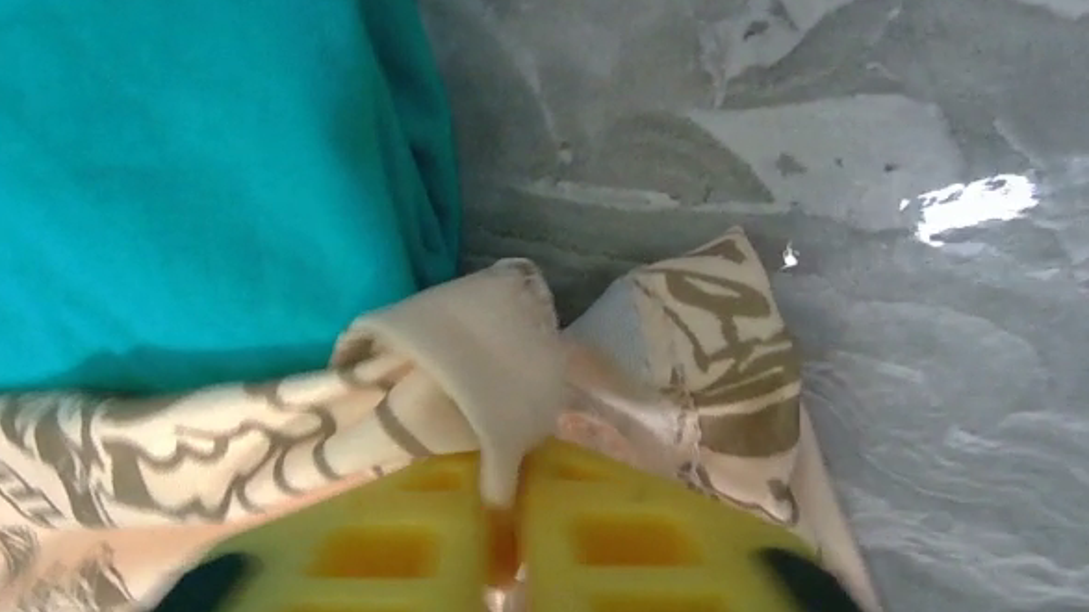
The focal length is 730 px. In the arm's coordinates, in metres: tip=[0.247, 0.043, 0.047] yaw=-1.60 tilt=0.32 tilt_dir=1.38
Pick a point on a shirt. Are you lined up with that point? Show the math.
Shirt: pixel (496, 375)
Going straight down, the gripper lands at: (569, 328)
Error right in the picture: about 0.000 m
Error up in the picture: about 0.017 m, ignoring height (the point only appears below the landing spot because of the viewpoint)
Picture right, in the arm's axes = (cos(yaw), sin(yaw)) = (cos(-1.60), sin(-1.60)) = (-0.029, -1.000)
Picture up, in the arm's axes = (-sin(yaw), cos(yaw)) = (1.000, -0.029)
Move = error right * picture right + error up * picture up = 0.000 * (-0.029, -1.000) + 0.017 * (1.000, -0.029) = (0.017, 0.000) m
Goal = tip + move = (0.247, 0.043) + (0.017, 0.000) = (0.264, 0.043) m
Distance to move = sqrt(0.017^2 + 0.000^2) = 0.017 m
Lined up (within 0.02 m)? 0.017 < 0.02, so yes
